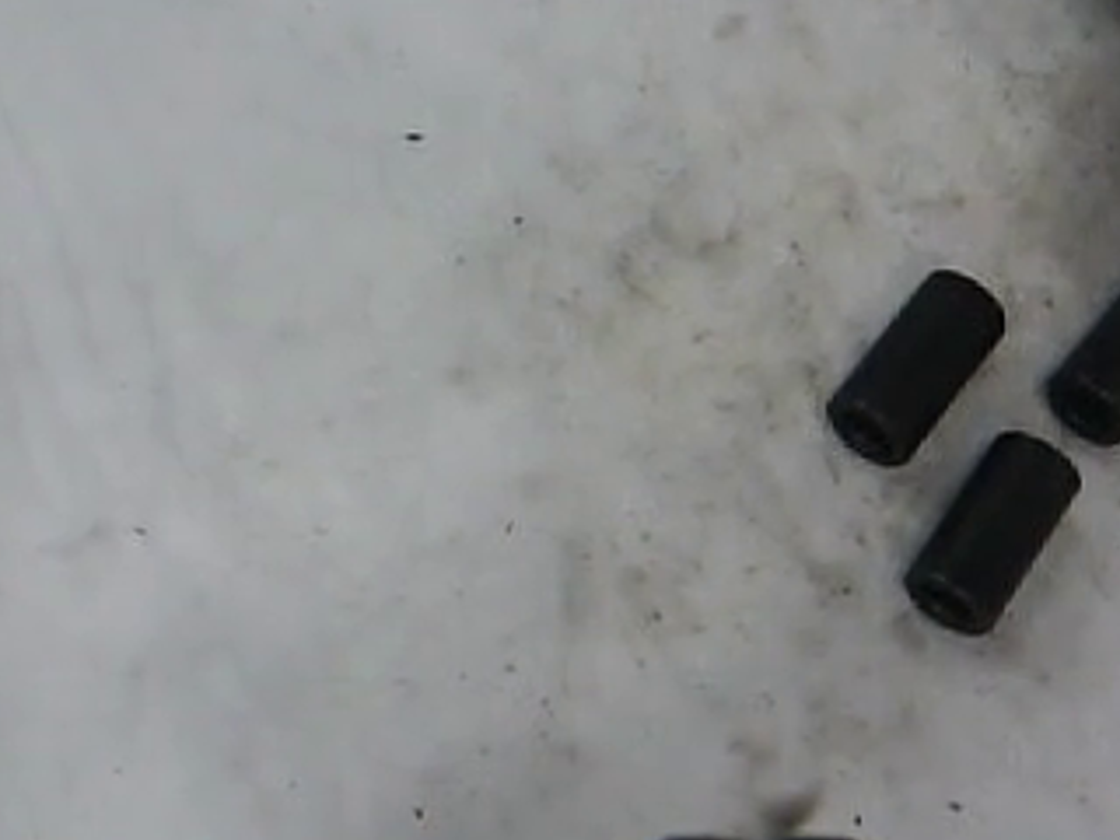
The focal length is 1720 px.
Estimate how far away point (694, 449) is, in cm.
30.4
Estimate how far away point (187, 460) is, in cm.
28.5
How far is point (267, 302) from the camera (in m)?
0.295
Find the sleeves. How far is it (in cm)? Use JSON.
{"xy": [995, 533], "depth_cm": 29.7}
